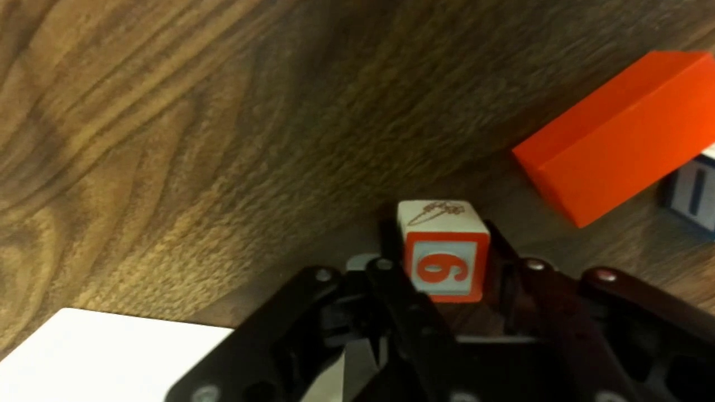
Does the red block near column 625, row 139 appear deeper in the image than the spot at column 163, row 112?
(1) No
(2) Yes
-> (1) No
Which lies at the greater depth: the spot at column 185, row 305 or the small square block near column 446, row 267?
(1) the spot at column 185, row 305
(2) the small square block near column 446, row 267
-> (1) the spot at column 185, row 305
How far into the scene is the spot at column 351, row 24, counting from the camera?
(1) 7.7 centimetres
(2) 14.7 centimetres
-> (2) 14.7 centimetres
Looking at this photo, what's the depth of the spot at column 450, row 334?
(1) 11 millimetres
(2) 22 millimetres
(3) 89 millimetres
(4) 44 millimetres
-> (3) 89 millimetres
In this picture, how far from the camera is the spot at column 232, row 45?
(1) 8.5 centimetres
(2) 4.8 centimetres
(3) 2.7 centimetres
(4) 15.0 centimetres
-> (4) 15.0 centimetres
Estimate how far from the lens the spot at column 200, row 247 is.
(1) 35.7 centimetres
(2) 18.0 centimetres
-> (2) 18.0 centimetres
